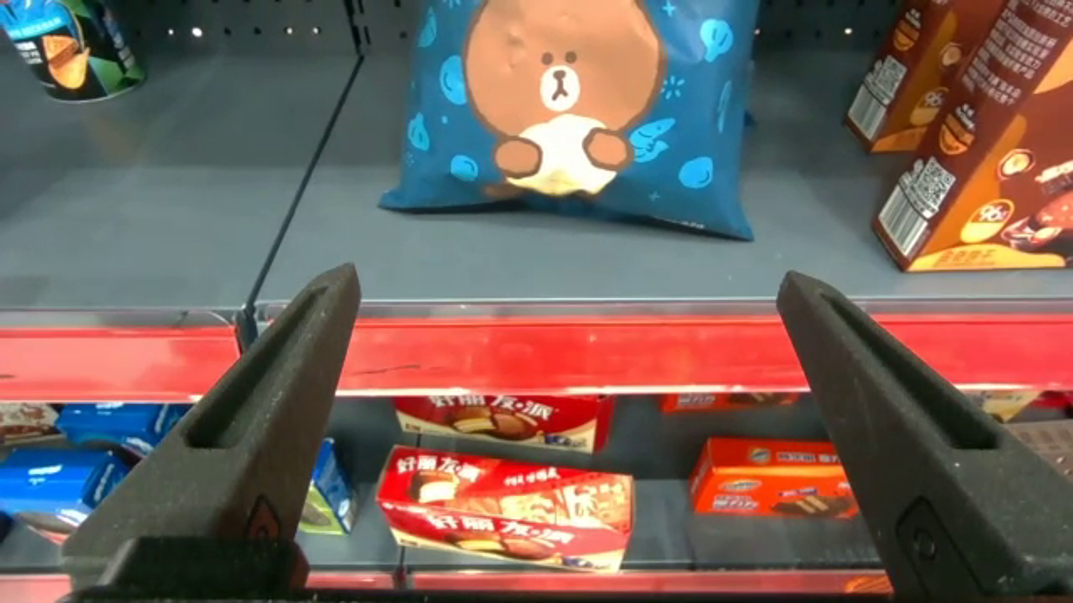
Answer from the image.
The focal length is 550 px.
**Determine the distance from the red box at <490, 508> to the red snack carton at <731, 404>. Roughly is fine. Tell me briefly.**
Around 32 cm, point to point.

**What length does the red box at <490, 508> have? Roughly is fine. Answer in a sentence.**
That's around 25 cm.

